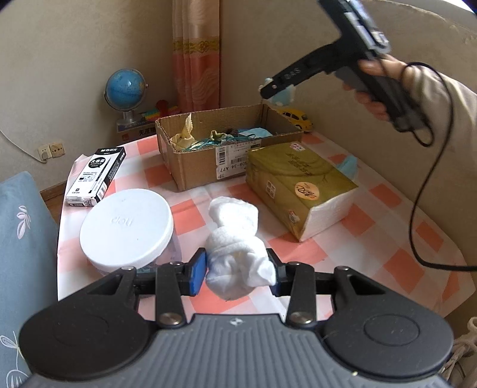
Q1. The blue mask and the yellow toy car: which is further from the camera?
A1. yellow toy car

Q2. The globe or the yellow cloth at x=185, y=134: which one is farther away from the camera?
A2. globe

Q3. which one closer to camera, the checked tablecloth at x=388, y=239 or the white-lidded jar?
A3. white-lidded jar

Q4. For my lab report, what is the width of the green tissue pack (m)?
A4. 0.142

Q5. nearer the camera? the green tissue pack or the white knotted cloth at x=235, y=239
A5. white knotted cloth

